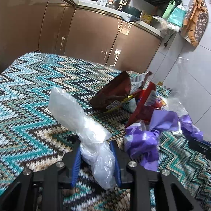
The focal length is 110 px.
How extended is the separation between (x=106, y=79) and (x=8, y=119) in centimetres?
23.6

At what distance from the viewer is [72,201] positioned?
7.8 cm

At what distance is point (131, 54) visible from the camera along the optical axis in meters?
1.067

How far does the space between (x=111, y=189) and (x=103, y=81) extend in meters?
0.231

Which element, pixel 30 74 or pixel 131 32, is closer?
pixel 30 74

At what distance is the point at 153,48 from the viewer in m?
1.014

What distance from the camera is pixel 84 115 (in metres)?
0.112

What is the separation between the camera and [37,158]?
0.097 m

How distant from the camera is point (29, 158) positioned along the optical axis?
0.304 ft

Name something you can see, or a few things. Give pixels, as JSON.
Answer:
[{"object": "clear bag", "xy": [78, 122]}]

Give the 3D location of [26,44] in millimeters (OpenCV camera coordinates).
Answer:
(-302, -252, 309)

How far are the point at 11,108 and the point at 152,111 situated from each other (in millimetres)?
209

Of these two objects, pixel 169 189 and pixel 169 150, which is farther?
pixel 169 150

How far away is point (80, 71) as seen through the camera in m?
0.271

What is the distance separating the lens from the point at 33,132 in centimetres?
11.7

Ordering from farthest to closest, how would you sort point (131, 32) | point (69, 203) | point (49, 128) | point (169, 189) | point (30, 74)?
point (131, 32), point (30, 74), point (49, 128), point (69, 203), point (169, 189)

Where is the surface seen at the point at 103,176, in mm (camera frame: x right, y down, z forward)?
(0, 59, 80)

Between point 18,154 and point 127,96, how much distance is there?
155 mm
